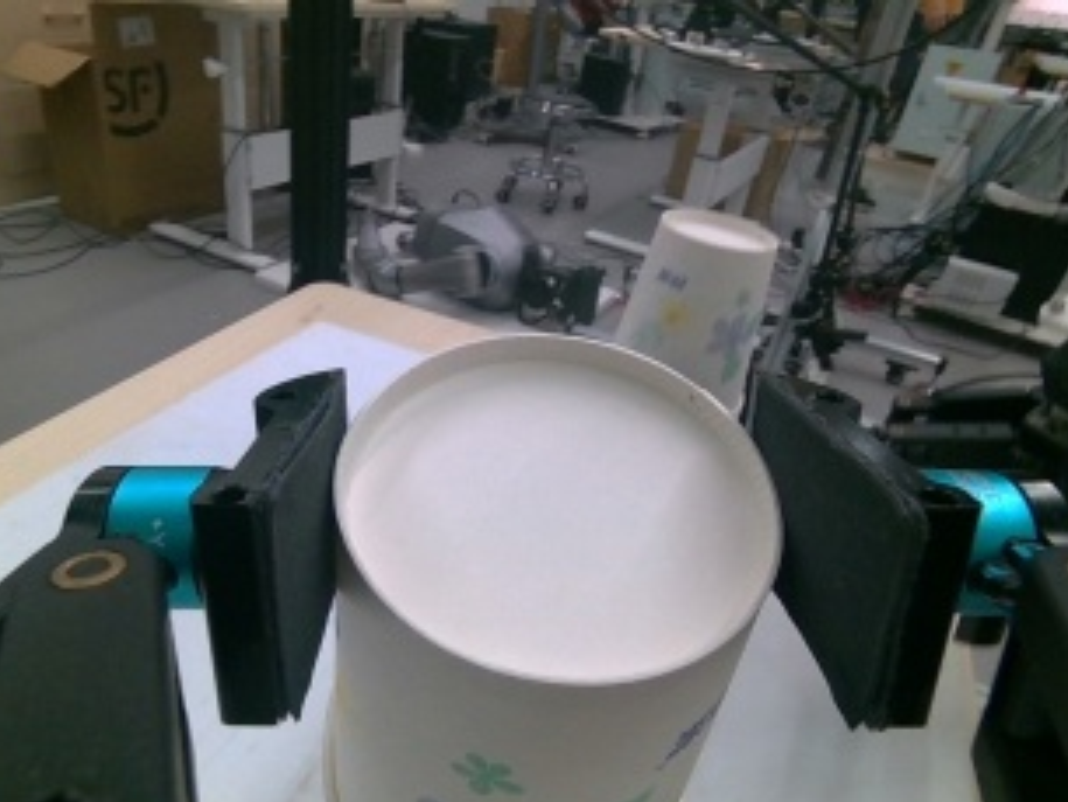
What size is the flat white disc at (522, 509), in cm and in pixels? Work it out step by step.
Actual size ≈ 5.2 cm
Edge pixels: (337, 509), (775, 509)
Size in pixels = 775 - 337 = 438 px
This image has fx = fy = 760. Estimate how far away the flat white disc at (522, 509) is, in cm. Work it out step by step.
Distance from the camera = focal length · actual size / size in pixels = 760 · 5.2 / 438 = 9.0 cm
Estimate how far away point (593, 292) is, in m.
2.024
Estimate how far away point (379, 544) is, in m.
0.087
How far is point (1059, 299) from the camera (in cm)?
28.6
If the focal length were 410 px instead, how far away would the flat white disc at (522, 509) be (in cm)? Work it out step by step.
Distance from the camera = focal length · actual size / size in pixels = 410 · 5.2 / 438 = 4.9 cm
